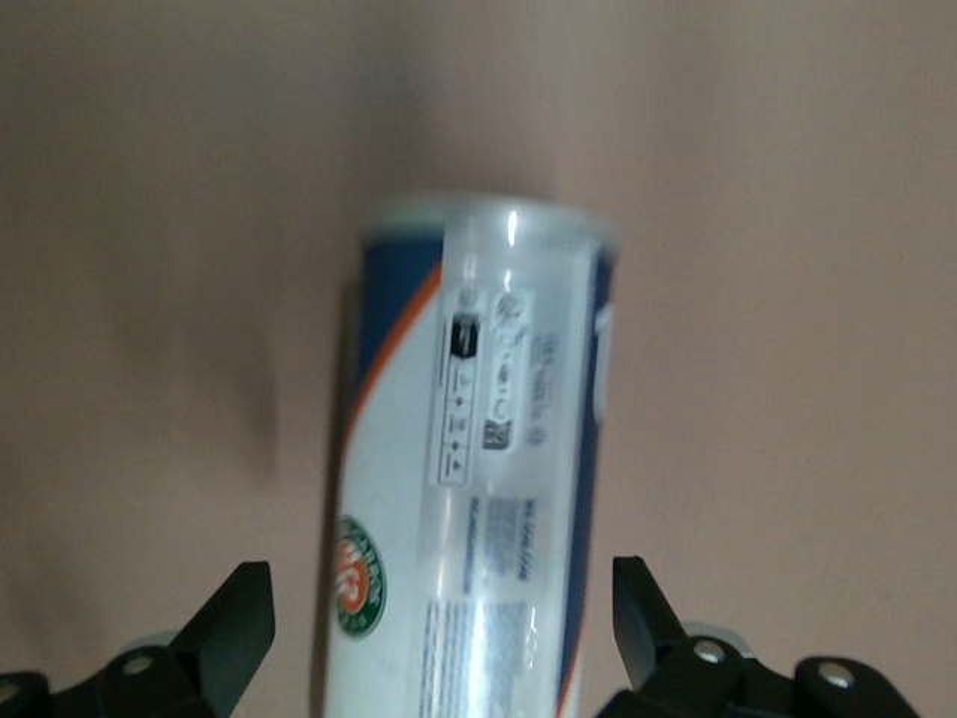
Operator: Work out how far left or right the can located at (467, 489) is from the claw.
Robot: 0.7 cm to the right
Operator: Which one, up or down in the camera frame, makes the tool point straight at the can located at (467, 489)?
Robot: up
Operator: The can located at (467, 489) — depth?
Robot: 13.9 cm
